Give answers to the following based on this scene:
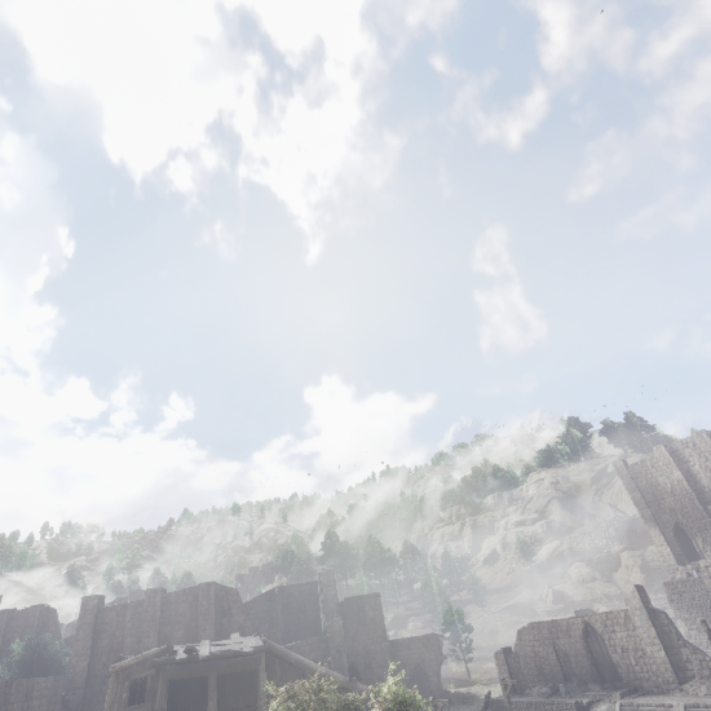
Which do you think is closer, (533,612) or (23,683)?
(23,683)

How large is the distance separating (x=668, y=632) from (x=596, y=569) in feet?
148

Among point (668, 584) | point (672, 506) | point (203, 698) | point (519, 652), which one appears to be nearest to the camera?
point (203, 698)

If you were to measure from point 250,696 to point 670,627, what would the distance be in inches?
1148

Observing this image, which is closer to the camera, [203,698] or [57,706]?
[203,698]

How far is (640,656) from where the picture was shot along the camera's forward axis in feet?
104

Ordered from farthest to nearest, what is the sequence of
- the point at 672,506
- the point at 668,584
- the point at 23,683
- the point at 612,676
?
the point at 672,506 → the point at 668,584 → the point at 612,676 → the point at 23,683

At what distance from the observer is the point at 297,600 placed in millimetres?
42195

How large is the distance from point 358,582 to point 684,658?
51.6 meters

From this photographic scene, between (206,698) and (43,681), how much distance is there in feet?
49.1

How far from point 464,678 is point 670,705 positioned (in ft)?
100

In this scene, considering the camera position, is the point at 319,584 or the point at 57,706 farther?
the point at 319,584

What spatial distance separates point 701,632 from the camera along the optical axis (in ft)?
136

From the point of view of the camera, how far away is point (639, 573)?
6362 cm

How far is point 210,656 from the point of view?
63.4 ft

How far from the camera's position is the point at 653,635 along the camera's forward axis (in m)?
31.0

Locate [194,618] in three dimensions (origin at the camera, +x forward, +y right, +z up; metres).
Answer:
(32.81, -13.02, -20.96)

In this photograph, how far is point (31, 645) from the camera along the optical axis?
41.0 metres

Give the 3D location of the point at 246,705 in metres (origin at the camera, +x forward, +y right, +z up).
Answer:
(20.95, -5.63, -17.64)

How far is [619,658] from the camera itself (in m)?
32.6

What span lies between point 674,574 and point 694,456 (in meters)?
12.9

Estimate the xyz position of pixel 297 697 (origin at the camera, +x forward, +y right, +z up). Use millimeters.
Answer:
(9743, -1396, -7981)

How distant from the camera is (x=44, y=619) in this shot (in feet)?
164
